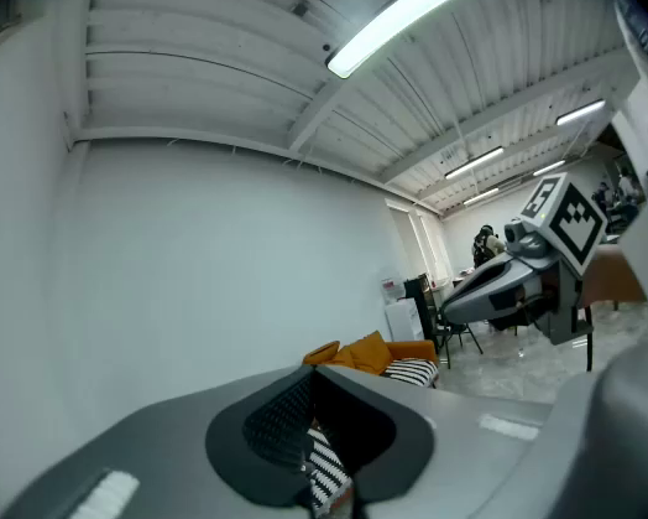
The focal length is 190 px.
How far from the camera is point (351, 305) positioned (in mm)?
1974

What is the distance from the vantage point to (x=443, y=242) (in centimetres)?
587.9

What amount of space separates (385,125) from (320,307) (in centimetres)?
238.6

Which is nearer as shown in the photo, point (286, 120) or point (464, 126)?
point (286, 120)

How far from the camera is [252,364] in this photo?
1140 mm

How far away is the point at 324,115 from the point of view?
1567 mm

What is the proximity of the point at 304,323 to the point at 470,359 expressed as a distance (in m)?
2.051

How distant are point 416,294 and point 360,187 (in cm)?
194.6

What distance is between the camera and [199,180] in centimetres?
136.3

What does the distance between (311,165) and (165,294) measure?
224.1 centimetres

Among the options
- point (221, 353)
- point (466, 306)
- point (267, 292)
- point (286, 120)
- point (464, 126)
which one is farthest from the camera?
point (464, 126)

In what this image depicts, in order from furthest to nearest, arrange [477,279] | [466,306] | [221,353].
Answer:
[221,353]
[477,279]
[466,306]

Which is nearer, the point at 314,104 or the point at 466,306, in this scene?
the point at 466,306

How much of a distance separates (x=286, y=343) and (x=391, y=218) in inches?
118.50

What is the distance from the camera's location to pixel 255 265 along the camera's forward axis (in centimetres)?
144.2

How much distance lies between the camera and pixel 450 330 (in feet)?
6.329

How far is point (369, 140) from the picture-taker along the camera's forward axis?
236.7 centimetres

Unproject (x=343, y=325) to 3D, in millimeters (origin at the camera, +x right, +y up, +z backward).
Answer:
(195, -658, -1795)

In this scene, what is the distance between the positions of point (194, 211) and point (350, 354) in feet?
5.636

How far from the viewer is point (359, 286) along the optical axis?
7.101 ft

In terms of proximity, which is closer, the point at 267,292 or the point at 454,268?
the point at 267,292

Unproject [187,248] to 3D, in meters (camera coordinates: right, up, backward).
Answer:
(-0.958, 0.096, -1.141)

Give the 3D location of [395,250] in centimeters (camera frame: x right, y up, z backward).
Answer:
(121.7, 16.0, -310.6)
